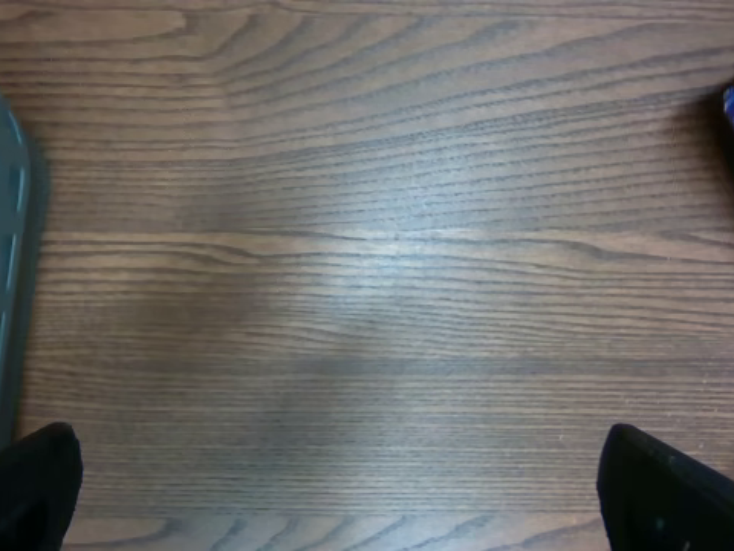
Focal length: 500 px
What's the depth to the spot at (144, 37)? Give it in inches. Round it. 11
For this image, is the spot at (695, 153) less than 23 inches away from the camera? yes
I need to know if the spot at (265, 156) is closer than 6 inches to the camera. no
